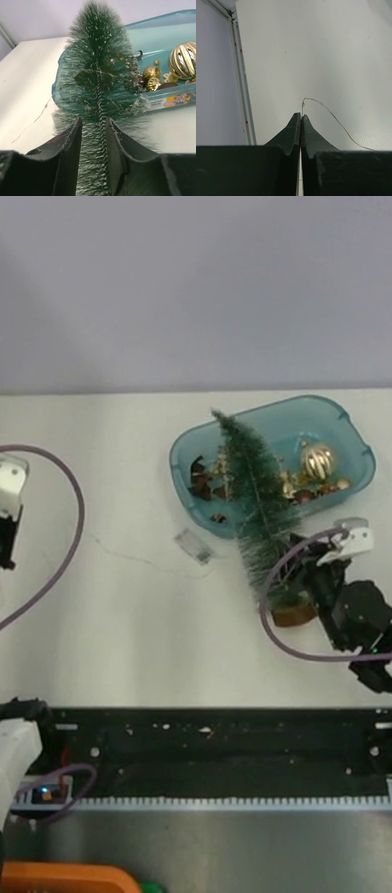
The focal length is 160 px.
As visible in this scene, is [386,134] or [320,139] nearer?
[320,139]

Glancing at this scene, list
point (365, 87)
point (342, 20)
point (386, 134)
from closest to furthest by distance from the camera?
point (386, 134), point (365, 87), point (342, 20)

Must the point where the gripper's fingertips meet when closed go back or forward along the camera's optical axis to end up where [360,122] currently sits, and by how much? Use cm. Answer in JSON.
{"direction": "forward", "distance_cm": 21.8}

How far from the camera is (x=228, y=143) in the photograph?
45.1 centimetres

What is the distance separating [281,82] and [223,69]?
0.696ft

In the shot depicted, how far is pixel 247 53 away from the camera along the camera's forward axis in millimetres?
524

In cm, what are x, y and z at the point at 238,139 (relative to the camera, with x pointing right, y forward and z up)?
(-16.9, 49.0, -12.8)

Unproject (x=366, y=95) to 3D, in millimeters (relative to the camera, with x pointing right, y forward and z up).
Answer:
(171, 373, 5)

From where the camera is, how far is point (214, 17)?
0.562 metres

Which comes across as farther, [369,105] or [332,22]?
[332,22]

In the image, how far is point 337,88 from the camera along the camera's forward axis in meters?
0.400

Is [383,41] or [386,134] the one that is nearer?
[386,134]

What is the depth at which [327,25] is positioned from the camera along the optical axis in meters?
0.440

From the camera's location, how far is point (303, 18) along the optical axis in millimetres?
472

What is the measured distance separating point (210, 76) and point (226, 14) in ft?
0.961

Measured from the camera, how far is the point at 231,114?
497mm

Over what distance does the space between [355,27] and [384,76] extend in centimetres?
15.1

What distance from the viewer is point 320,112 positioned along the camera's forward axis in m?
0.405

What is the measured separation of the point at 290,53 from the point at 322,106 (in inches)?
7.25

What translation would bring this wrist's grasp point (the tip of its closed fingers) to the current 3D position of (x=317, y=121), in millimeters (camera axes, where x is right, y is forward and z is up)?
(54, 254, -40)

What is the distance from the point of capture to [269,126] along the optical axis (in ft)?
1.472

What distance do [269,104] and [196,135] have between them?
0.192 metres

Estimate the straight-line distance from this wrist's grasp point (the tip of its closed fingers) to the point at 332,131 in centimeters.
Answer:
26.0

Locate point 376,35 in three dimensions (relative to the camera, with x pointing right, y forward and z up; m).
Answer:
(0.205, 0.389, 0.156)

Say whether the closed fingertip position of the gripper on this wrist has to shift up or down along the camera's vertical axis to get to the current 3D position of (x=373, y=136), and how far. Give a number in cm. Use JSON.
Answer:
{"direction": "down", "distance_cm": 6.7}

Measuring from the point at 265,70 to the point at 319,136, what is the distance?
420 millimetres

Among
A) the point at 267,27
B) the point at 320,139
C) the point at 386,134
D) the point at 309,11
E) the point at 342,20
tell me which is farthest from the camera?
the point at 267,27
